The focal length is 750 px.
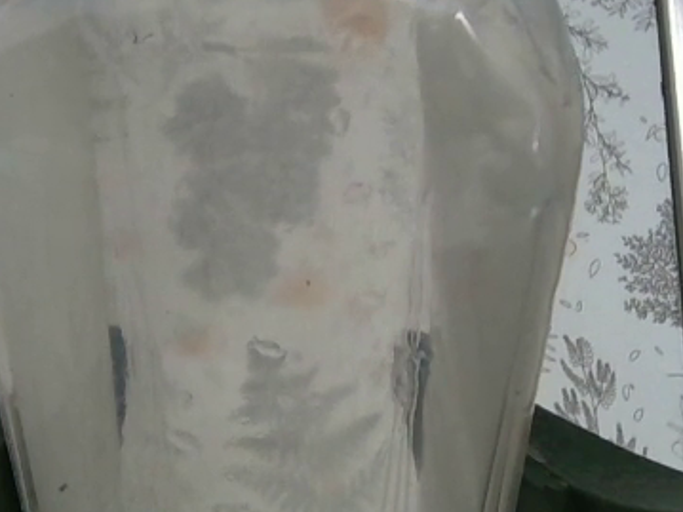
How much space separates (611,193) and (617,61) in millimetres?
60

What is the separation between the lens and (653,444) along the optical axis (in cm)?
32.8

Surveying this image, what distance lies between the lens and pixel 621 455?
9.0cm

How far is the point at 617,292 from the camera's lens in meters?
0.34

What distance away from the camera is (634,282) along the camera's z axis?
33.7 centimetres

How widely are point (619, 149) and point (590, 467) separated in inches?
11.26

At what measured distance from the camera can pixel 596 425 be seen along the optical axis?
0.33 m

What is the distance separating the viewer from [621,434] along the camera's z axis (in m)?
0.33

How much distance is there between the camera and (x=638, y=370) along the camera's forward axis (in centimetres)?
33.3

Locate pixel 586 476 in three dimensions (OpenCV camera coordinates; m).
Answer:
(0.025, 0.022, 0.079)

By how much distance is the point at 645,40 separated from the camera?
1.143 feet

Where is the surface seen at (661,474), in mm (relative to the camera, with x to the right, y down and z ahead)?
(35, 24, 86)

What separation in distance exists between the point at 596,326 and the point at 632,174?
0.226ft

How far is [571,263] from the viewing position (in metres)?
0.34

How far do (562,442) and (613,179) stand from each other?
0.897 ft

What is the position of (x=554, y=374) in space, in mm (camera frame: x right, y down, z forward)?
(92, 51, 336)
